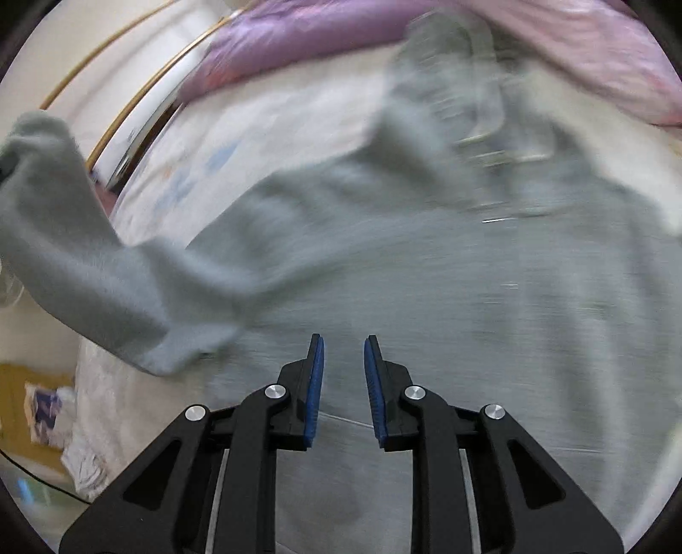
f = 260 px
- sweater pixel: (469, 277)
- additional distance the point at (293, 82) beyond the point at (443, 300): 7.9 in
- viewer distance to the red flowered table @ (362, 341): Not in the image
